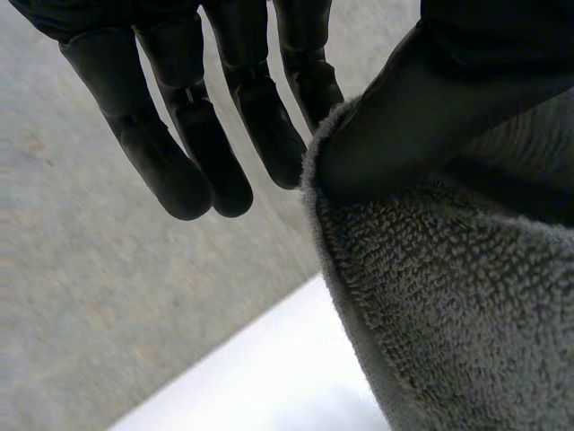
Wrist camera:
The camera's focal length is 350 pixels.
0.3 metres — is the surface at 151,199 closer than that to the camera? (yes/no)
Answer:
No
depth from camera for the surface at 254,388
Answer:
391 millimetres
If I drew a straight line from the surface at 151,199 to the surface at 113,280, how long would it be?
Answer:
134 millimetres
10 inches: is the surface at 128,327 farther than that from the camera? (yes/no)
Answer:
Yes
